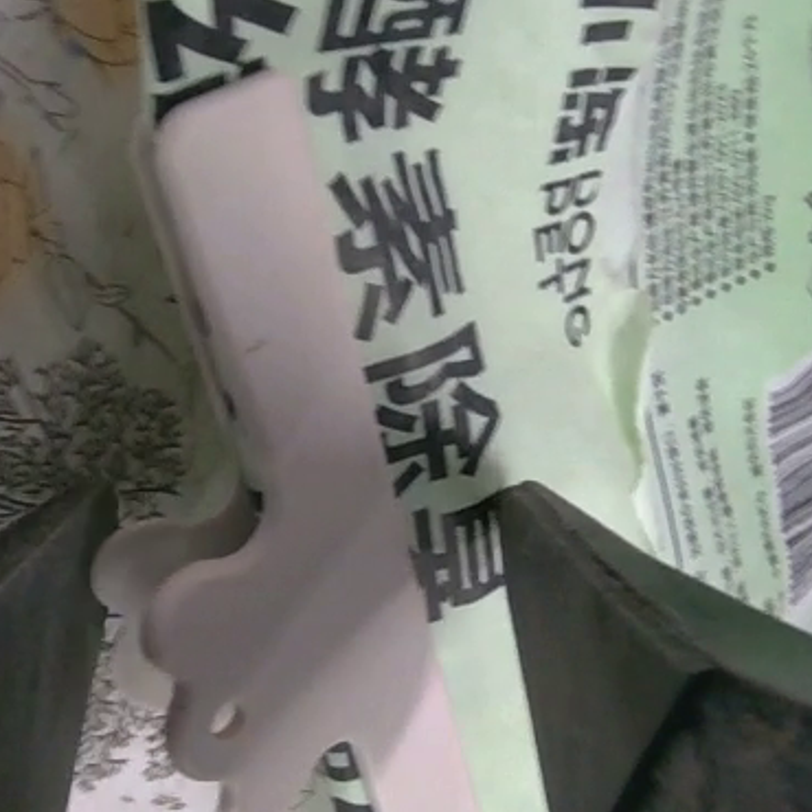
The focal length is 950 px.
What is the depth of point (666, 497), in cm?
19.8
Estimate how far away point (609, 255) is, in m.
0.163
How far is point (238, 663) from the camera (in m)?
0.127
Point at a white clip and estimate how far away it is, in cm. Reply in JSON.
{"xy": [273, 602], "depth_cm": 12.8}
